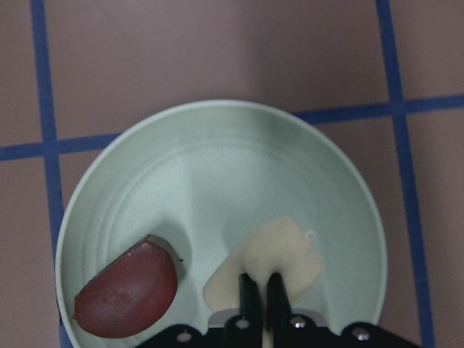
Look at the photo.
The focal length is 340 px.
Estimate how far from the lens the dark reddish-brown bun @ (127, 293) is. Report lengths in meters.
0.186 m

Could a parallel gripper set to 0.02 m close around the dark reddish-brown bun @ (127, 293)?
no

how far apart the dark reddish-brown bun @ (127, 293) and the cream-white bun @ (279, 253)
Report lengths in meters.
0.090 m

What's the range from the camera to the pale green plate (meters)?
0.224 m

